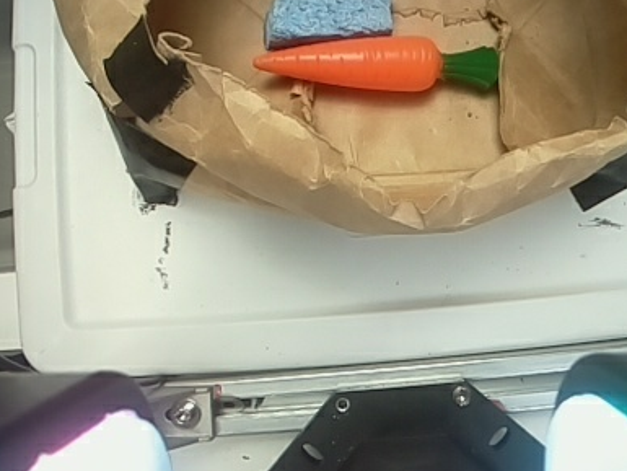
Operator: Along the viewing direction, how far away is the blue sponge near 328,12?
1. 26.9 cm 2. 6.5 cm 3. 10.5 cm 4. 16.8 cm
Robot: 1.
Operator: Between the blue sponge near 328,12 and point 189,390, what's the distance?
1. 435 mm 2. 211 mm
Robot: 2.
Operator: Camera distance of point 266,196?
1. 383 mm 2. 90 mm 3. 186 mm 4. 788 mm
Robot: 3.
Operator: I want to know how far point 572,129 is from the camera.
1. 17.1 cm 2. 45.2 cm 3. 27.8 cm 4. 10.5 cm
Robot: 3.
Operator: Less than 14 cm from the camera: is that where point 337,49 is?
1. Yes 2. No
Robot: 2.
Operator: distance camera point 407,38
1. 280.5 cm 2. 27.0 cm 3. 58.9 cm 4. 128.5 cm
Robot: 2.
